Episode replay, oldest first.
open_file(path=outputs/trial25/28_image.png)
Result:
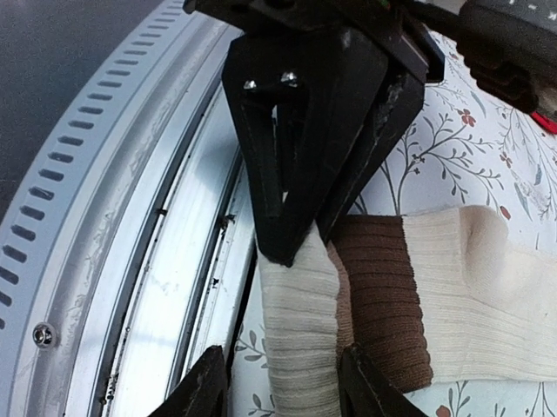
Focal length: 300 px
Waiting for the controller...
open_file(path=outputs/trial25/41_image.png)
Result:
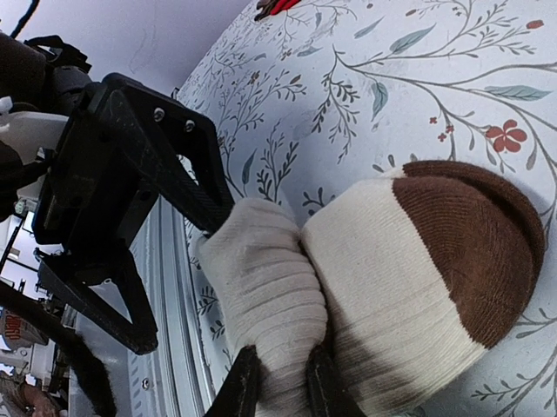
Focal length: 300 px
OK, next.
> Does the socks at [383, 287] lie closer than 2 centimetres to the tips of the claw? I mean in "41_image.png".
no
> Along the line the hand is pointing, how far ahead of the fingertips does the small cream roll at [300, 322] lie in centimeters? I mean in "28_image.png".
0.6
